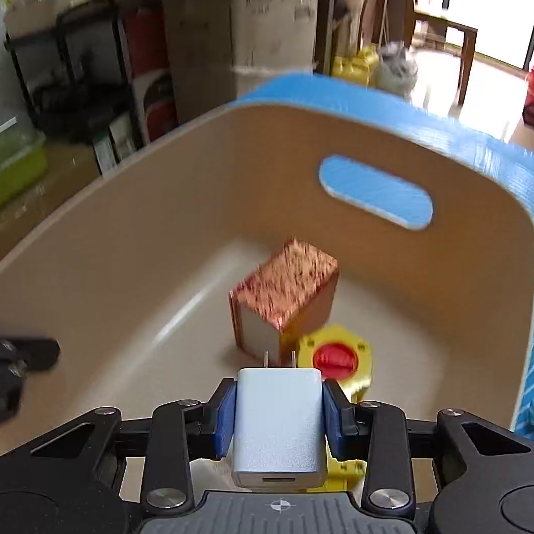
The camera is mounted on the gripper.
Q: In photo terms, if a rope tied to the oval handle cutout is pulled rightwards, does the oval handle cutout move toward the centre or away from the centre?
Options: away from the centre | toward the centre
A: away from the centre
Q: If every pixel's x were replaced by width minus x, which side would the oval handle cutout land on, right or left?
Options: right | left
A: left
